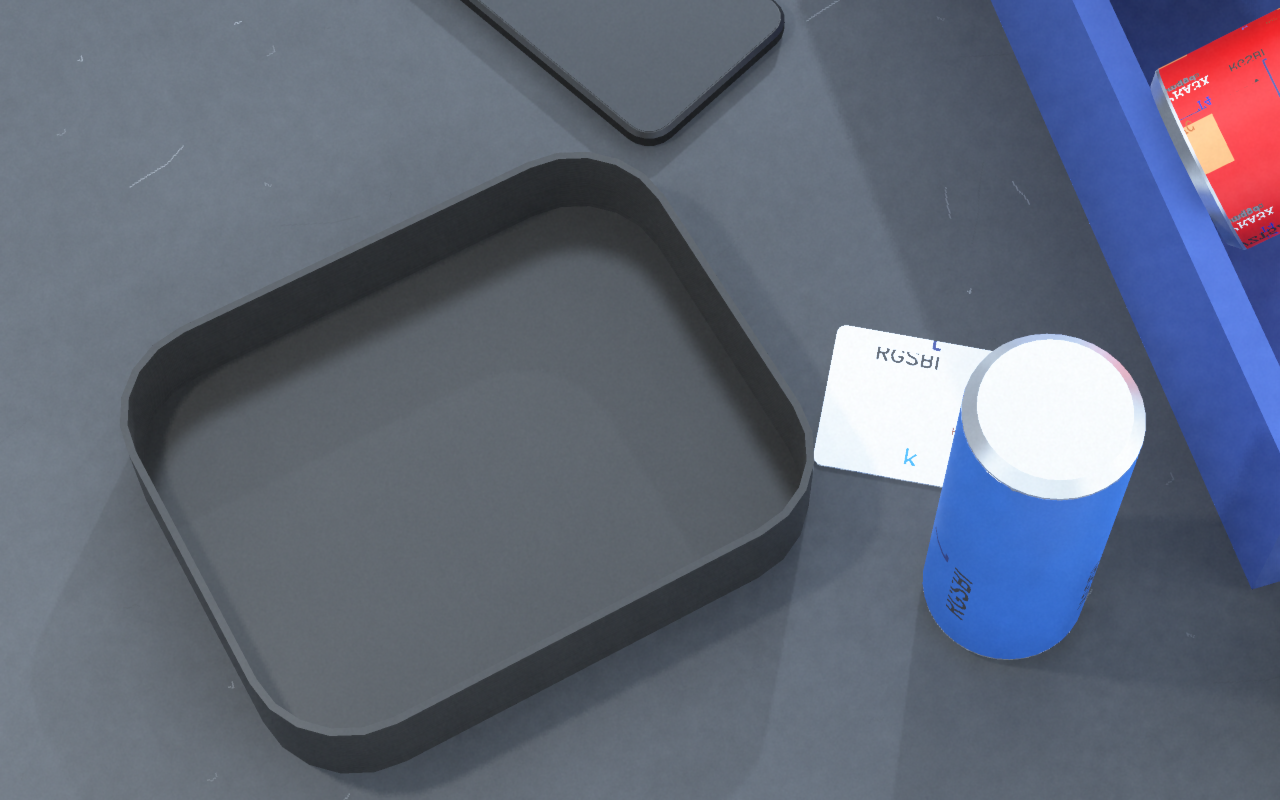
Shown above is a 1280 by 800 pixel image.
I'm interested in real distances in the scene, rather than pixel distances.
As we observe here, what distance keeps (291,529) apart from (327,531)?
0.012 metres

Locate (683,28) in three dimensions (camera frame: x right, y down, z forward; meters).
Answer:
(0.016, -0.134, 1.017)

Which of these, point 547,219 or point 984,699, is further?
point 547,219

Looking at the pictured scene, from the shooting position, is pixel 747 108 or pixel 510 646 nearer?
pixel 510 646

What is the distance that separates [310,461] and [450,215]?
9.6 cm

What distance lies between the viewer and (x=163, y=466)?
94.5 cm

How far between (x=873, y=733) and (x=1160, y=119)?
22.1 cm

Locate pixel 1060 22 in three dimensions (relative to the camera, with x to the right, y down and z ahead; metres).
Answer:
(0.143, -0.129, 0.961)

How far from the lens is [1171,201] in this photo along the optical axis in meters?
0.907

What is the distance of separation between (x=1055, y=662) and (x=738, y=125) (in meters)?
0.228

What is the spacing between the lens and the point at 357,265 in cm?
95.4

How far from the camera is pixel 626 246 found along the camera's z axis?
98.3 cm

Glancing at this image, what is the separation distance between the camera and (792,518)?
910mm

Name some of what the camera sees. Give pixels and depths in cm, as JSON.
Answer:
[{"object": "tray", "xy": [467, 458], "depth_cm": 94.6}]

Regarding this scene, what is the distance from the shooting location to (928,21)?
3.373 feet

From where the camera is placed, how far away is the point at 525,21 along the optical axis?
1018mm

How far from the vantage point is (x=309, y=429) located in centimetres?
95.1
